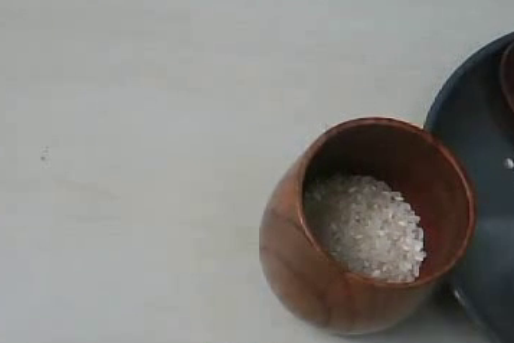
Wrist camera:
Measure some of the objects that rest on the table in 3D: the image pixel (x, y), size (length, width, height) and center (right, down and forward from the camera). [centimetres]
brown wooden cup: [298, 271], [7.3, 6.6, 7.5], [3.7, 2.9, 28.8] cm

